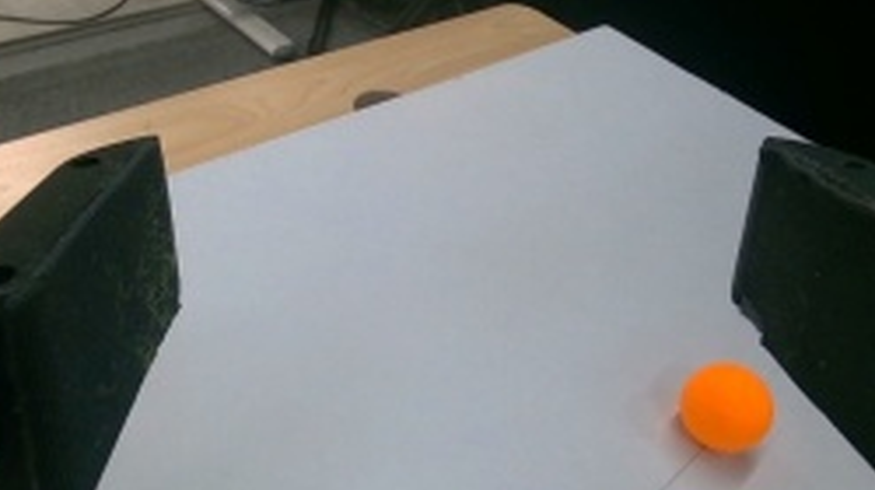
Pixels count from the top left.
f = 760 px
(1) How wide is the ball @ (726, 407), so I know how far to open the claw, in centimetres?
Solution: 4.1 centimeters.
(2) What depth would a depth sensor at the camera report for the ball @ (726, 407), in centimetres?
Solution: 33.3 centimeters.
